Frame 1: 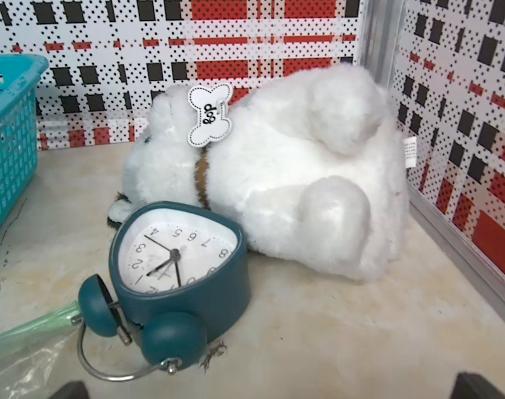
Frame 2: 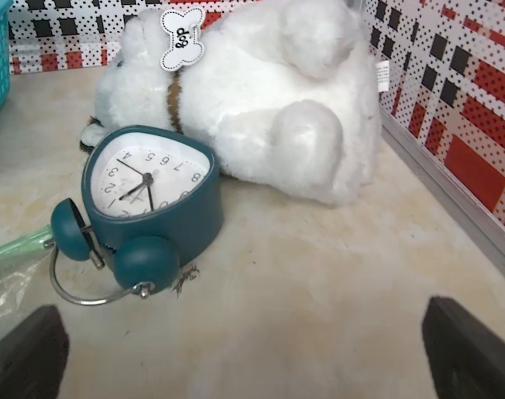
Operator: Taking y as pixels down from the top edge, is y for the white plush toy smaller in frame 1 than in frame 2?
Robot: no
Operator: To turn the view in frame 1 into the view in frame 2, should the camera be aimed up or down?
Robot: down
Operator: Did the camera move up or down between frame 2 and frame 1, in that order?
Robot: up
